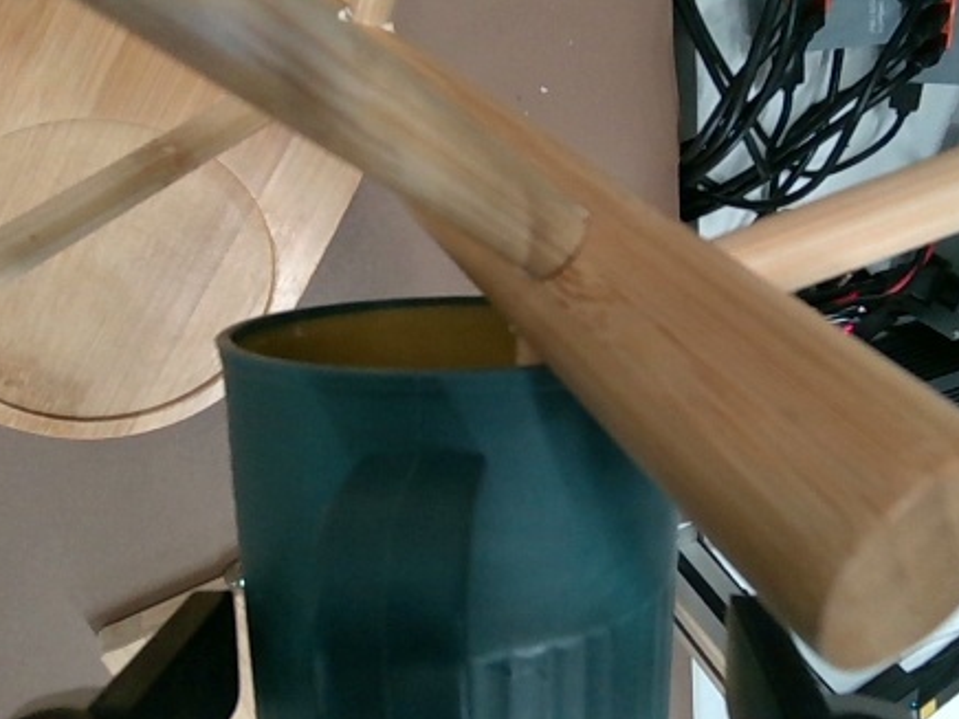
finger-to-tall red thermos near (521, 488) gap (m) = not in this picture
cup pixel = (452, 581)
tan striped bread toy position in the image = not in frame
